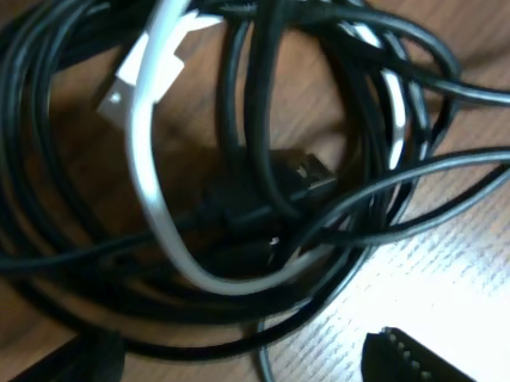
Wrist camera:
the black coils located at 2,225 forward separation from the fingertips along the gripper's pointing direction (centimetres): 2.8
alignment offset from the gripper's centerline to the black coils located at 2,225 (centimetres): left: 6.9, up: 2.0
